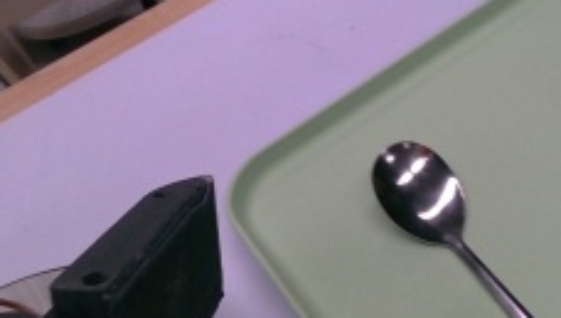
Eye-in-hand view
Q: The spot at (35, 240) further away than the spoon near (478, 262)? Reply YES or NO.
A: YES
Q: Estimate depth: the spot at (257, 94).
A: Approximately 33.7 centimeters.
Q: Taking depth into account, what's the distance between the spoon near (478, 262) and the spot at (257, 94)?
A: Approximately 18.1 centimeters.
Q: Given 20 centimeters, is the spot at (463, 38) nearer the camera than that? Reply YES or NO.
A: NO
